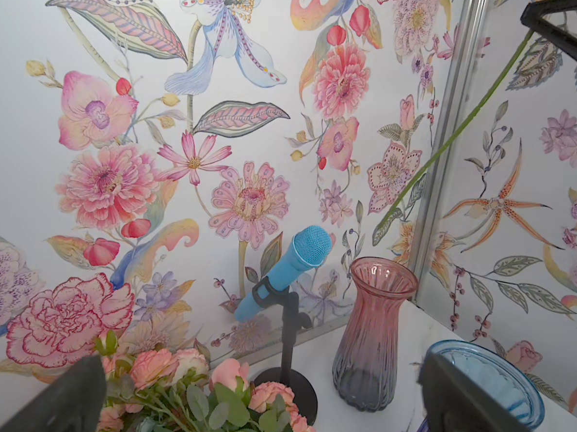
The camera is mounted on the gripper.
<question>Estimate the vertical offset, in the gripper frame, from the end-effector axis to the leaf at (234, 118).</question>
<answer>down 4.2 centimeters</answer>
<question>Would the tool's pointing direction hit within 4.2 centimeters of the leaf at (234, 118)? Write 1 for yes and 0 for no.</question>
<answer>0</answer>
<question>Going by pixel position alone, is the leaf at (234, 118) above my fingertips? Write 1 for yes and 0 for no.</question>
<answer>1</answer>
